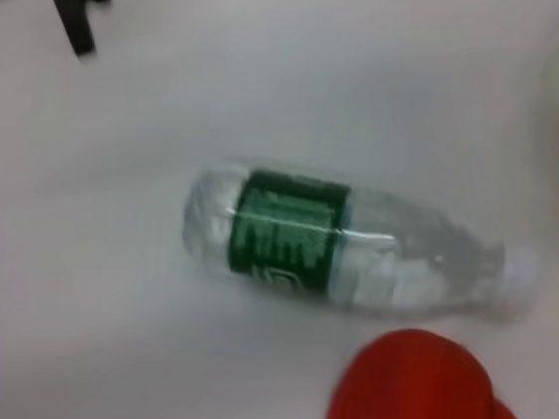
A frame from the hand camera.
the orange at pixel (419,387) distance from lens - 29 centimeters
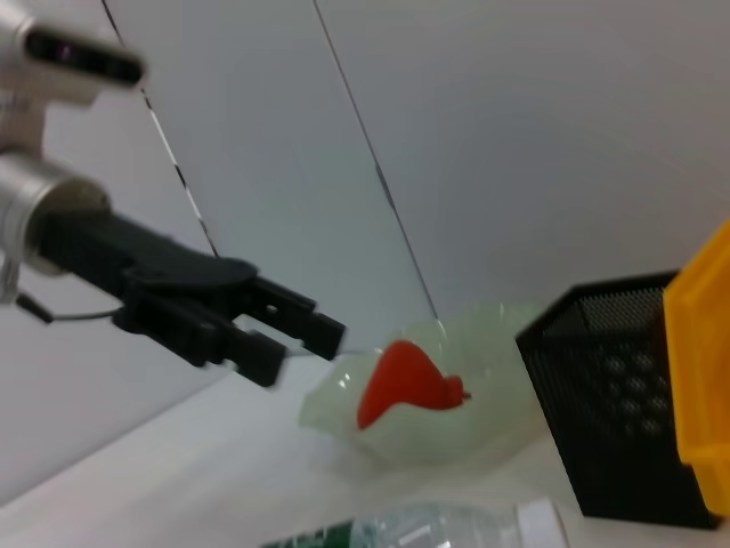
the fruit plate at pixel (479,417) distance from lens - 49 centimeters
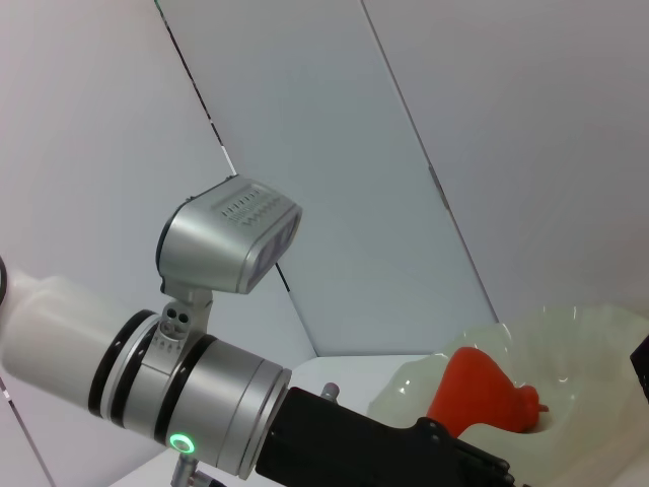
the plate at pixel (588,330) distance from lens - 50 centimeters
